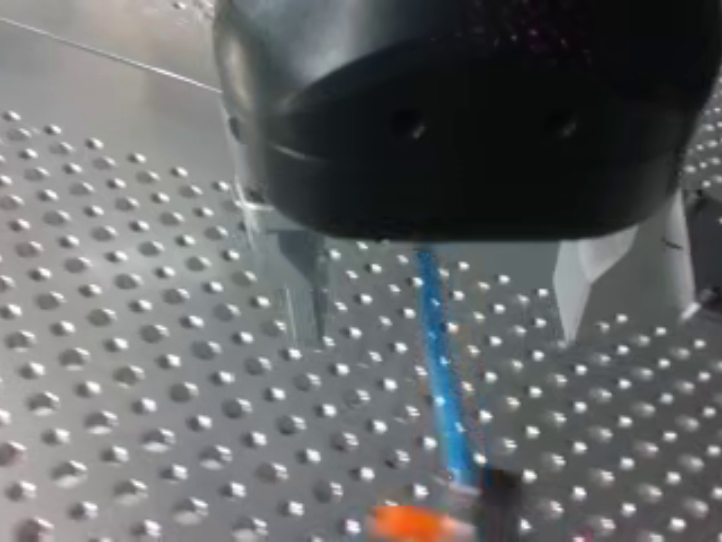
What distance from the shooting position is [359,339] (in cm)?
28.1

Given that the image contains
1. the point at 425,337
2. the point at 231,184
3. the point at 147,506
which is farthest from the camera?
the point at 231,184

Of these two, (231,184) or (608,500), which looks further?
(231,184)

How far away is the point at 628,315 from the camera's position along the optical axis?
0.326 m

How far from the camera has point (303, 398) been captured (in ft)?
0.841

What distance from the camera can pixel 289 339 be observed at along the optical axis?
0.896 feet

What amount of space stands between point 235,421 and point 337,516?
49 mm

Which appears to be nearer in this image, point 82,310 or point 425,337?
point 82,310

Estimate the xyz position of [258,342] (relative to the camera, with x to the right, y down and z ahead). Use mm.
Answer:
(-40, 28, 269)

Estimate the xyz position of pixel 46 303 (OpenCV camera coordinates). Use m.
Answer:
(-0.117, 0.012, 0.262)

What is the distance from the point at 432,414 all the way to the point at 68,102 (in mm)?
230

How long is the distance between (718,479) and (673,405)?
0.035 meters

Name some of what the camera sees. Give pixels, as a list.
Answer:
- orange-tabbed clip [414,522]
- blue cable [447,391]

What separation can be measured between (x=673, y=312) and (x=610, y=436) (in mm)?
93

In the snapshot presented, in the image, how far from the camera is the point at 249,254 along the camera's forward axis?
0.300 metres

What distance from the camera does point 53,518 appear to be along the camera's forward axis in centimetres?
21.0

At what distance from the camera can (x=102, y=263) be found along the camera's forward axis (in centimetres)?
28.0

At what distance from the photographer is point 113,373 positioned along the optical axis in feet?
0.812
